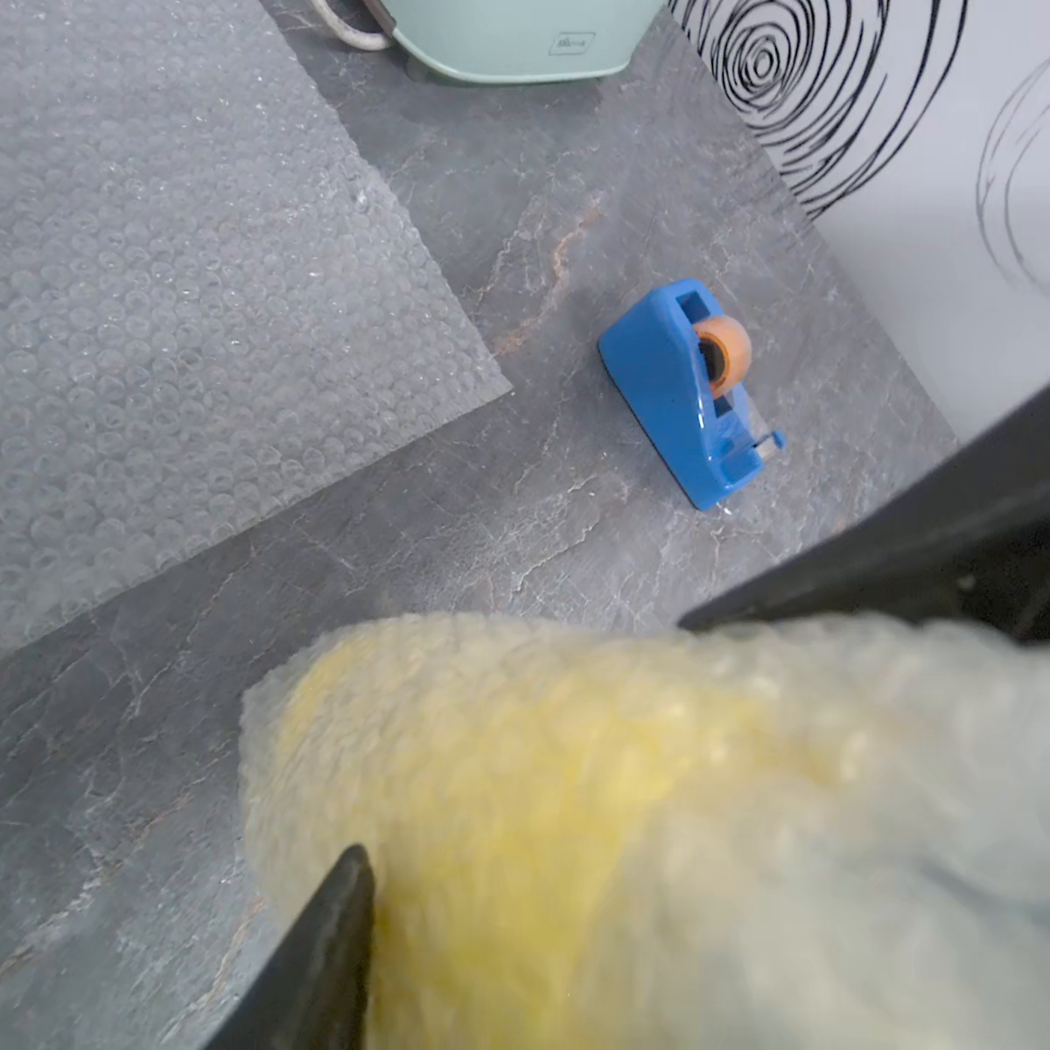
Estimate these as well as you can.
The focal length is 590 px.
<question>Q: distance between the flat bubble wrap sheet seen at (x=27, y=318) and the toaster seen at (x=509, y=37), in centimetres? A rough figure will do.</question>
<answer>Approximately 29 centimetres</answer>
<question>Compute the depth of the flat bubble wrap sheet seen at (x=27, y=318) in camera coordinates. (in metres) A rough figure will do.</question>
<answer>Approximately 0.21 metres</answer>
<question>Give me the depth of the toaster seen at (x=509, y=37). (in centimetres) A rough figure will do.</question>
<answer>Approximately 34 centimetres</answer>
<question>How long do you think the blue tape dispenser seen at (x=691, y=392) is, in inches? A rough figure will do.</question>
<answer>Approximately 5 inches</answer>
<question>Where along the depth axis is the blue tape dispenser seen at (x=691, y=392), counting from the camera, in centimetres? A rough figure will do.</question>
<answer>Approximately 32 centimetres</answer>
